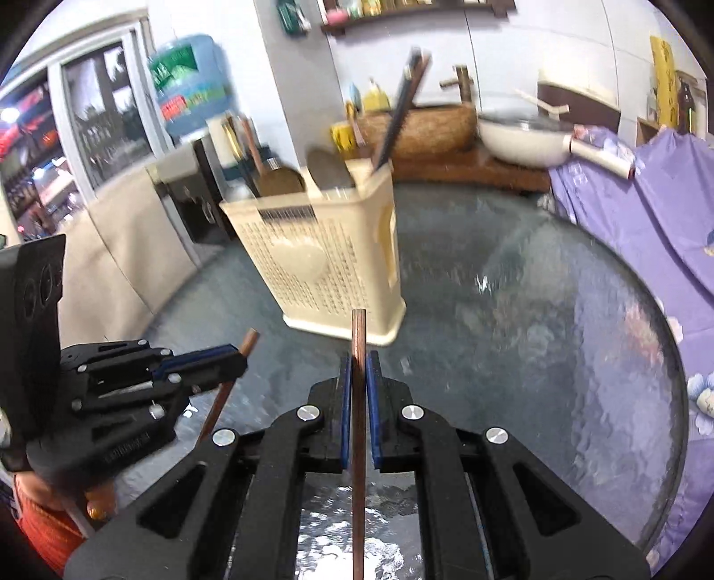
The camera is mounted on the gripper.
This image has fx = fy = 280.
Operator: depth of pixel (230, 326)
No need to be exact.
Robot: 339mm or so.
Operator: Of pixel (504, 161) and pixel (171, 153), which sits deeper in the scene?
Robot: The more distant is pixel (171, 153).
Operator: For this image, determine the depth of pixel (251, 270). No need to be exact.
Robot: The camera is 438mm from pixel (251, 270).
Operator: does pixel (165, 237) sit closer to the lens than pixel (240, 384) does
Write 1 for yes and 0 for no.
Robot: 0
